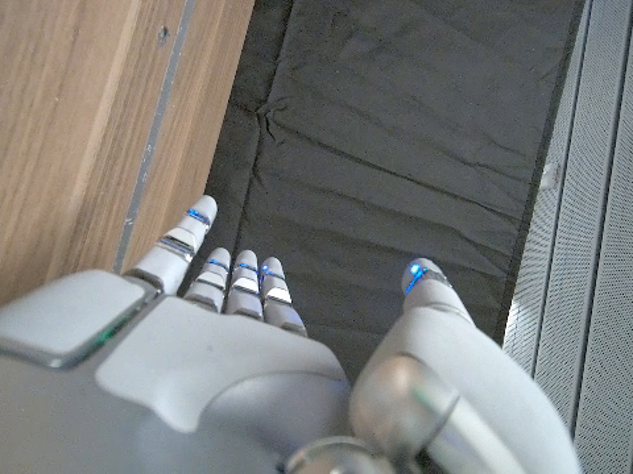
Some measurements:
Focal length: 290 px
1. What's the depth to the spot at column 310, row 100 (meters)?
0.678m
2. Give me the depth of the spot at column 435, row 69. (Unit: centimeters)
78.5cm
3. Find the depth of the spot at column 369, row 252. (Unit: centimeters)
72.1cm
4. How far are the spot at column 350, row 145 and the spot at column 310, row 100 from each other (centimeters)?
13.2cm
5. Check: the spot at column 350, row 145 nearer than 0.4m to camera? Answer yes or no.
no
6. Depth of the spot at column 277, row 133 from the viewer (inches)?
25.6in
